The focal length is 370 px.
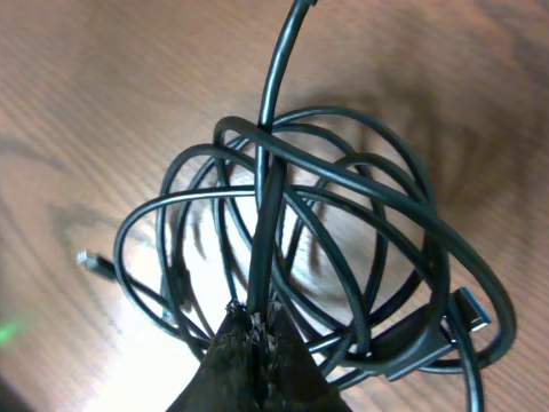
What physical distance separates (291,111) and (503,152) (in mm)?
101

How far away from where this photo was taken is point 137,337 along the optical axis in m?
0.244

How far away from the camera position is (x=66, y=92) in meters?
0.233

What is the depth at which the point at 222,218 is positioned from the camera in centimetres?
21.3

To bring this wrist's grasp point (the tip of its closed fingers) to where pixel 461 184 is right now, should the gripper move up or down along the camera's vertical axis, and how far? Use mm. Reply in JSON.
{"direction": "up", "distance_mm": 45}

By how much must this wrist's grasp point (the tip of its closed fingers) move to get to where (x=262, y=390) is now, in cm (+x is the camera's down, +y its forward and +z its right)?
(-0.3, -3.2, 0.4)

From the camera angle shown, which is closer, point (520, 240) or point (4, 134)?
point (520, 240)

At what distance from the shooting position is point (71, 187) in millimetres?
242

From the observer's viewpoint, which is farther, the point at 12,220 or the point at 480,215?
the point at 12,220

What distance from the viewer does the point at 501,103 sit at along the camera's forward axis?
175 millimetres

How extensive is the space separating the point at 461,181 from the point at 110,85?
0.206 meters

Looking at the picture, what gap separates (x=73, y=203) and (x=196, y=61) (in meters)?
0.127

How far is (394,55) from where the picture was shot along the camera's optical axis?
0.183 m

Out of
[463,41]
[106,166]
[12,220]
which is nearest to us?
[463,41]

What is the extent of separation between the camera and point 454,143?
7.16 inches

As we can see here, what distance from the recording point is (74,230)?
0.807ft

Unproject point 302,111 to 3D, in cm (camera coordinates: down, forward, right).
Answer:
(-4.8, 19.0, 1.4)

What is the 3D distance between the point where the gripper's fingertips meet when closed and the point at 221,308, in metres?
0.136

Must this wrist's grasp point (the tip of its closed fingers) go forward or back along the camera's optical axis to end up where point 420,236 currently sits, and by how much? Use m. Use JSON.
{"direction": "forward", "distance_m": 0.096}

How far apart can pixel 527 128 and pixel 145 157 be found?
20.0cm

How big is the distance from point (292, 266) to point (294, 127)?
2.99 inches

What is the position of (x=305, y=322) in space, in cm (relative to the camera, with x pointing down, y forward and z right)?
(6.3, 20.3, 1.7)

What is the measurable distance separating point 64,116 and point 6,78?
57mm

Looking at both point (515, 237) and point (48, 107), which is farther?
point (48, 107)

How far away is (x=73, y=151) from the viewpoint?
9.36 inches

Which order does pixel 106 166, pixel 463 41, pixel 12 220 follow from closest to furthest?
pixel 463 41 → pixel 106 166 → pixel 12 220

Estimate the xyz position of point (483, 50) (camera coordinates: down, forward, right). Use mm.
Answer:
(-71, 174, 95)
